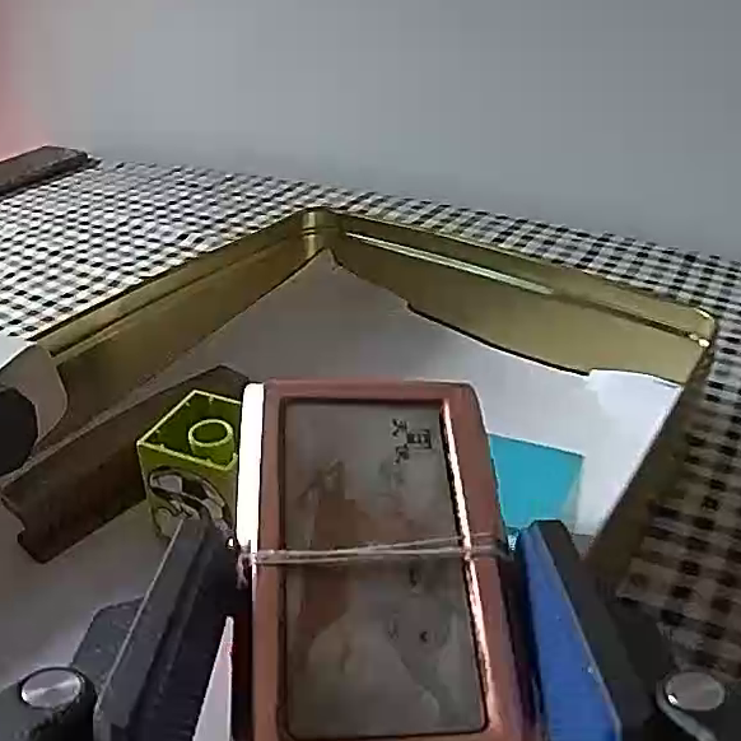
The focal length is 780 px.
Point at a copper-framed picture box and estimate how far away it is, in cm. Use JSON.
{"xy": [374, 663], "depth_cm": 10.0}
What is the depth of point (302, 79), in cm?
55.5
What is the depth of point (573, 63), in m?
0.455
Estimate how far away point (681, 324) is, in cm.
27.5
